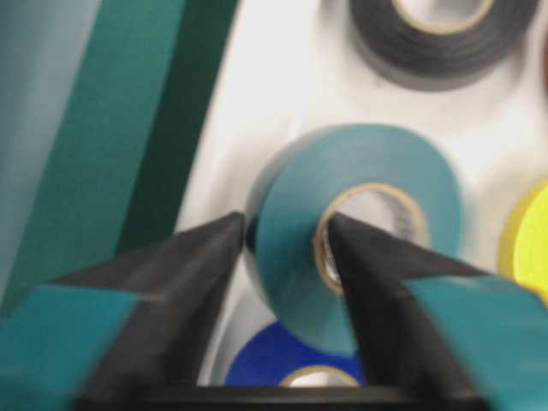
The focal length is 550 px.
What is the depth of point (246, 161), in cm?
19.5
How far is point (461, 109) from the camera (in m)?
0.207
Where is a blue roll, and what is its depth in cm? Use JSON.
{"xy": [272, 354], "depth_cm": 19.3}
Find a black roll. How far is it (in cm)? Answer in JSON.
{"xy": [421, 59], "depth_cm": 19.0}
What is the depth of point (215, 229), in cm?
13.6
